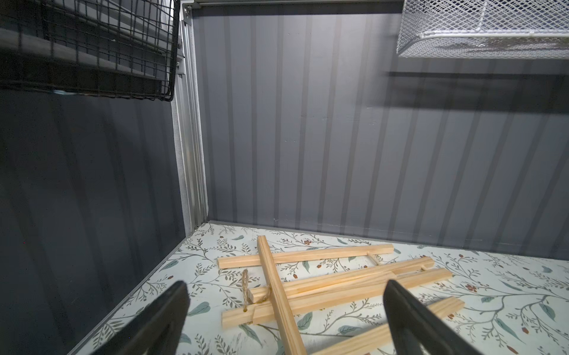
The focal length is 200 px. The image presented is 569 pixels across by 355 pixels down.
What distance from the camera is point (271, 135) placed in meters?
0.461

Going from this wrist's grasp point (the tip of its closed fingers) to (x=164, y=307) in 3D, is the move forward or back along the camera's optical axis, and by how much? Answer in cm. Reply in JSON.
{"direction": "back", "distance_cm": 1.8}

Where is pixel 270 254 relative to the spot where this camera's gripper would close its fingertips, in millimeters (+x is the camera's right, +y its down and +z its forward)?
(-22, 66, 227)

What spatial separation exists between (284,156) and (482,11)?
14.34 inches

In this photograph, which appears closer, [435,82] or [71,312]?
[71,312]

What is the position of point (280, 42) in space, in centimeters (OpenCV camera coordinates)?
(-0.8, -25.8, 40.5)

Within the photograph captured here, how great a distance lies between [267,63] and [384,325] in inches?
18.28

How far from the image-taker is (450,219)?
450 mm

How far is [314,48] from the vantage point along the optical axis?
1.308 feet

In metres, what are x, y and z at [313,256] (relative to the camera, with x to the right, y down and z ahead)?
(0.053, 0.137, 0.367)

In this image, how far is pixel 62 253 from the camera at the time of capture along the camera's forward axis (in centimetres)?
25.8

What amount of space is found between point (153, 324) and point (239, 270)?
30.3 centimetres

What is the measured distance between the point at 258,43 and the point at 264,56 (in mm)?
27

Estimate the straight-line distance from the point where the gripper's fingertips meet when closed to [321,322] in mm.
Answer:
226

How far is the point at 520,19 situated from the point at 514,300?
0.378 meters

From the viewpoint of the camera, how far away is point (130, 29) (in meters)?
0.297

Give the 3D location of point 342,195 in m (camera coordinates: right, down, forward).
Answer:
(0.139, 0.040, 0.475)

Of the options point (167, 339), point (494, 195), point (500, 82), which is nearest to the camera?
point (167, 339)

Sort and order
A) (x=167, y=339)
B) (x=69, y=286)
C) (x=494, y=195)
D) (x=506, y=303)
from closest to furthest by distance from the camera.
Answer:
(x=167, y=339)
(x=69, y=286)
(x=506, y=303)
(x=494, y=195)

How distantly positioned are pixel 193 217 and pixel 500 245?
2.391 feet

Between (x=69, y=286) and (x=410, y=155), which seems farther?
(x=410, y=155)

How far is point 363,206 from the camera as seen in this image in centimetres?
47.5

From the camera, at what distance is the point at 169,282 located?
0.324 meters

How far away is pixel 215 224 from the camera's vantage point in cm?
48.8

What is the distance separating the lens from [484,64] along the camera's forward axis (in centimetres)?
36.3

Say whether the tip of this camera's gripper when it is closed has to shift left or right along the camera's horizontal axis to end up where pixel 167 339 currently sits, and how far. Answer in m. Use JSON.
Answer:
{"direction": "left", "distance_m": 0.048}
